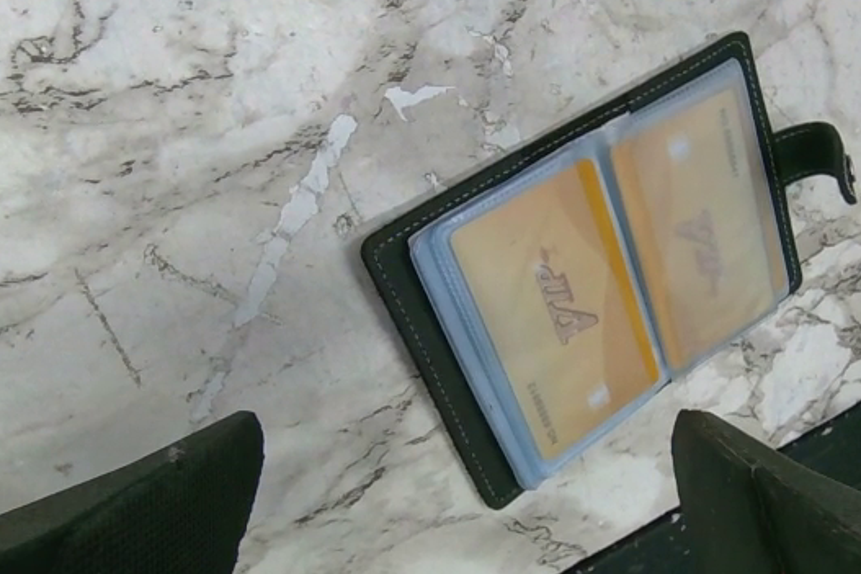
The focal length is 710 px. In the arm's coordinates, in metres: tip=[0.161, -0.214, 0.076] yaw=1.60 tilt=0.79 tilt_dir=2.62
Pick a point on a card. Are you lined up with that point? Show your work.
Card: at (539, 251)
Spot straight below the gripper: (364, 355)
Gap right in the picture ≈ 0.053 m
Gap up in the picture ≈ 0.028 m
Picture right, in the arm's axes = (cos(yaw), sin(yaw)) = (cos(1.60), sin(1.60)) = (-0.029, 1.000)
Picture up, in the arm's axes = (-sin(yaw), cos(yaw)) = (-1.000, -0.029)
Move = gap right × picture right + gap up × picture up = 0.053 × (-0.029, 1.000) + 0.028 × (-1.000, -0.029) = (-0.030, 0.052) m
Goal = tip + move = (0.161, -0.214) + (-0.030, 0.052) = (0.131, -0.162) m
Distance to move = √((-0.030)² + 0.052²) = 0.060 m
Lined up (within 0.02 m)? 0.060 ≥ 0.02, so no
